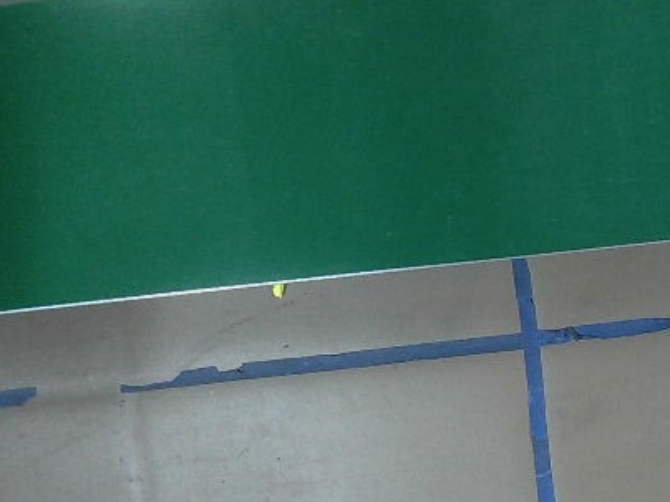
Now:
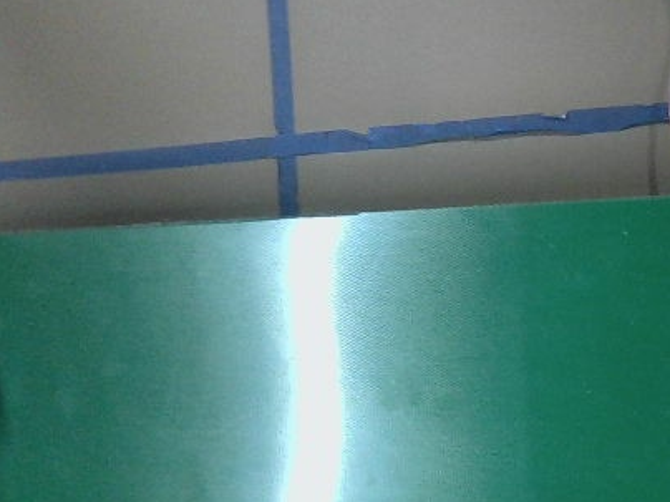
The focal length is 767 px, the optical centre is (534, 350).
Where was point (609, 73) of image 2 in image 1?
out of view
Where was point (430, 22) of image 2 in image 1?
out of view
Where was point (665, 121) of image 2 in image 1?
out of view
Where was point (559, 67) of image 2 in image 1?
out of view
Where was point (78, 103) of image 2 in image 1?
out of view
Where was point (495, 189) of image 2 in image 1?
out of view
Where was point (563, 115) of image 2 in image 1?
out of view
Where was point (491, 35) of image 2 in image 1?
out of view
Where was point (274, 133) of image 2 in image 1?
out of view
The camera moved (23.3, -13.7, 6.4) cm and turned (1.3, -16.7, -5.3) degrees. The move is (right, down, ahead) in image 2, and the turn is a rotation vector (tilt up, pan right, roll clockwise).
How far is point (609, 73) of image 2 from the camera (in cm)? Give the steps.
Match in image 1: out of view, so can't triangulate
Depth by eye ≈ 31.9 cm
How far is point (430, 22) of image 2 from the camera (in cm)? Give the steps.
Match in image 1: out of view, so can't triangulate
Depth by eye ≈ 34.2 cm
